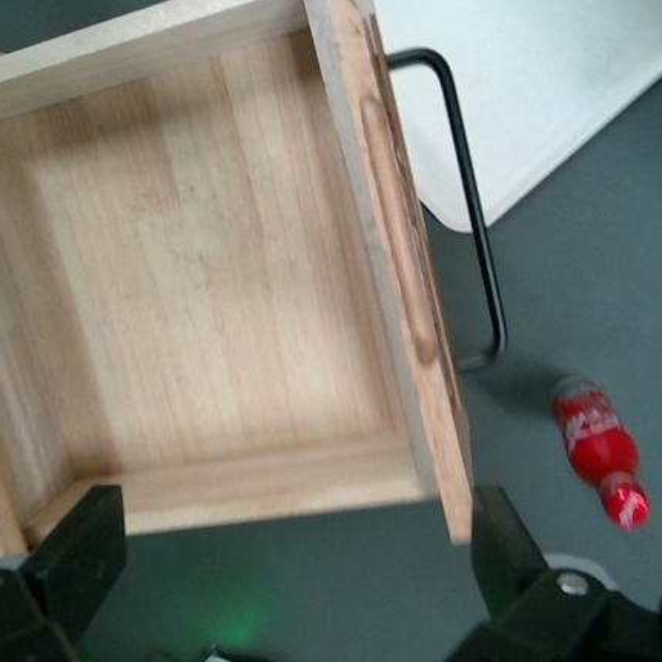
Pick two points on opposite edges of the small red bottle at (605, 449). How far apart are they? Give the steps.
Actual size ≈ 5.2 cm
Opposite edges: (575, 469), (631, 434)
Size in the image = √((631 - 575)² + (469 - 434)²) = 66 px
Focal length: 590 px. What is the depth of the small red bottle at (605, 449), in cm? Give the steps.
Depth = focal length × actual size / size in the image = 590 × 5.2 / 66 = 46.5 cm
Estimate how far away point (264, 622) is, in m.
0.711
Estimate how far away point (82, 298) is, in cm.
41.6
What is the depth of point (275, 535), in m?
0.682
